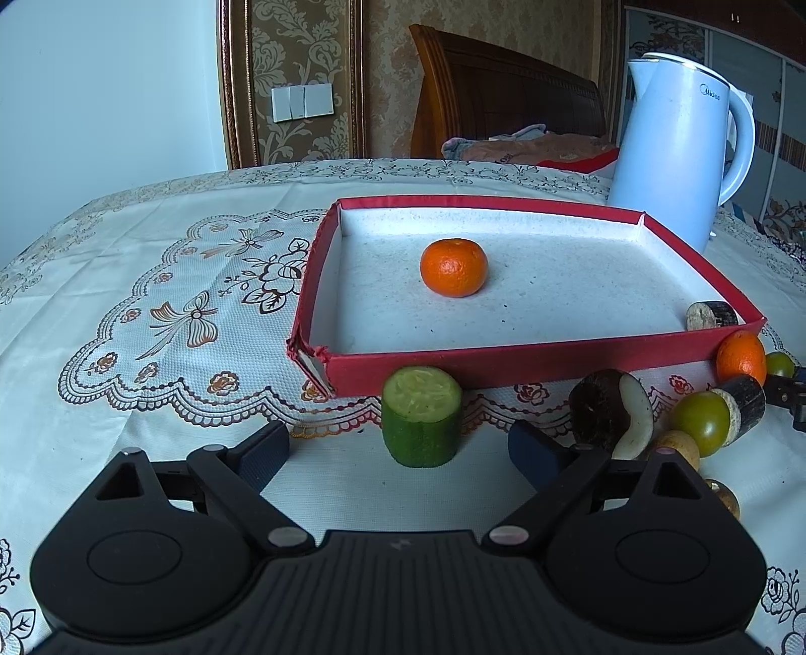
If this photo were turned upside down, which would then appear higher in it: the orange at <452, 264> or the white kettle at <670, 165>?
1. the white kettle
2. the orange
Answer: 2
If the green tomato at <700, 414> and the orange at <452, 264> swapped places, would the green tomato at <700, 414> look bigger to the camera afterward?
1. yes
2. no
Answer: 2
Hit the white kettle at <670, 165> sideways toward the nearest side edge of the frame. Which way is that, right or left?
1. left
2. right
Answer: 2
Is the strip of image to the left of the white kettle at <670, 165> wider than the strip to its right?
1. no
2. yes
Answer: 2
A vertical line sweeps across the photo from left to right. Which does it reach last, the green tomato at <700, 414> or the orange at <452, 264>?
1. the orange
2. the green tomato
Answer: 2
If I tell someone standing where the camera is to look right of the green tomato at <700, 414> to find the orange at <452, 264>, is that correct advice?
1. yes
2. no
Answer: 2
